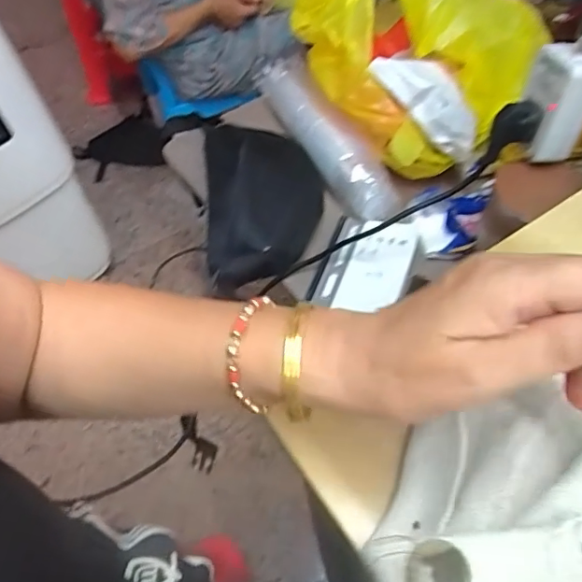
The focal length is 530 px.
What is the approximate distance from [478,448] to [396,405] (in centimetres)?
9.1

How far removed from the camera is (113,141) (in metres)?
1.582

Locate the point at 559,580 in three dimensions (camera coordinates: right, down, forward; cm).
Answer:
(10.2, 11.0, 19.9)

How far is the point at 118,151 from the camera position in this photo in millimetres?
1589

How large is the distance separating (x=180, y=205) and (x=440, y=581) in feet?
4.433

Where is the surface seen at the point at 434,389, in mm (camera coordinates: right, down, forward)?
(55, 38, 201)

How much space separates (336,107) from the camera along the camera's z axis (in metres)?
0.636

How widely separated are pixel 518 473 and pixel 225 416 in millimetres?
894

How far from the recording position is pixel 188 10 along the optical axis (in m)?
1.170

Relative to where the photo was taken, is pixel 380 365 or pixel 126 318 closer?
pixel 380 365

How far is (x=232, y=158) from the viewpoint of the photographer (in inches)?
26.41

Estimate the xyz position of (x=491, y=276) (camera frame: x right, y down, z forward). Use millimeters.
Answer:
(75, -6, 197)

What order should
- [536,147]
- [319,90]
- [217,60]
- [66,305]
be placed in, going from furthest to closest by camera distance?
[217,60]
[319,90]
[536,147]
[66,305]

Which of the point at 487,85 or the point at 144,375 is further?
the point at 487,85

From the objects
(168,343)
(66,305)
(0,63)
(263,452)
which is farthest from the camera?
(263,452)

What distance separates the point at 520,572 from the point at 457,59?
532 mm

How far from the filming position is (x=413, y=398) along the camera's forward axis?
0.682 ft

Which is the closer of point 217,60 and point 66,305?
point 66,305

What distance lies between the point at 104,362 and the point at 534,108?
0.405 meters

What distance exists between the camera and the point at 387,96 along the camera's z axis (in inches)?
22.99

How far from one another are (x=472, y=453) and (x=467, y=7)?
19.98 inches

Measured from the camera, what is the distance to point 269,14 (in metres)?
1.186

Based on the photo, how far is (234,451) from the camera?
1052mm
